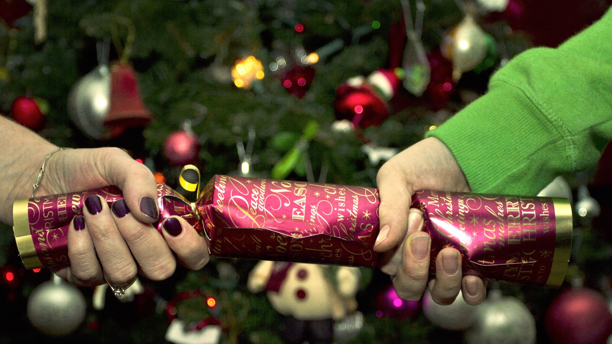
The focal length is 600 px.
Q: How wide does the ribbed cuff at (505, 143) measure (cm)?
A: 7 cm.
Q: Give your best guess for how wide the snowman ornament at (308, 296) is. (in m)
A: 0.09 m.
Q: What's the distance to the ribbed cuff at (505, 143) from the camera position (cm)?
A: 35 cm.
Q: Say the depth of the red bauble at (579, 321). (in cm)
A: 51 cm.
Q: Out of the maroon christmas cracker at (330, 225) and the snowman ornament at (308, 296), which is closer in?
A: The maroon christmas cracker.
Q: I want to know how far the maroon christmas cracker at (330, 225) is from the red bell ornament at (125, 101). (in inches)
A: 10 in.
